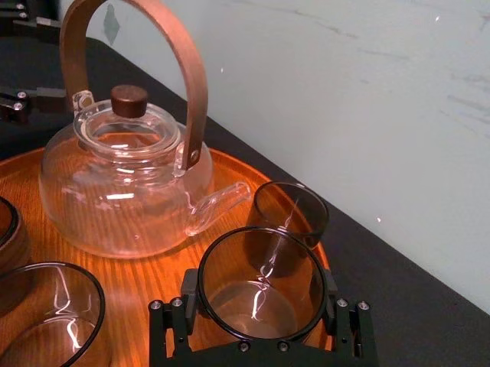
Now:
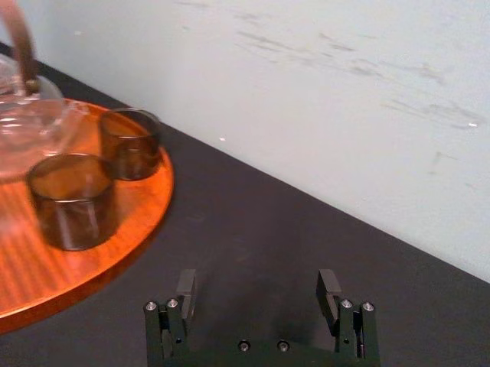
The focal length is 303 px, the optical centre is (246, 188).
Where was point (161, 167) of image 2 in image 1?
hidden
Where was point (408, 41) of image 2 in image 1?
out of view
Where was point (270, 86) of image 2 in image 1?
[481, 174]
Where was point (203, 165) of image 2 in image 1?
[356, 256]
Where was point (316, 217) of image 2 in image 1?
out of view
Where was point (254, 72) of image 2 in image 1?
[458, 151]
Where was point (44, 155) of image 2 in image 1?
[186, 234]
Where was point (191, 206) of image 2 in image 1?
hidden
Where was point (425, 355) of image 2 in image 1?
out of view
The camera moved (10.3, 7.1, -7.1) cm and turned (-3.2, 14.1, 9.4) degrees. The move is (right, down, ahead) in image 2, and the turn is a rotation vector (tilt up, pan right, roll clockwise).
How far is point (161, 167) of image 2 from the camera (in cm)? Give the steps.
Match in image 1: hidden, so can't triangulate
Estimated depth ≈ 37.2 cm
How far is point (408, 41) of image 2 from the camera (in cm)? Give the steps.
Match in image 1: out of view, so can't triangulate
Estimated depth ≈ 29.2 cm
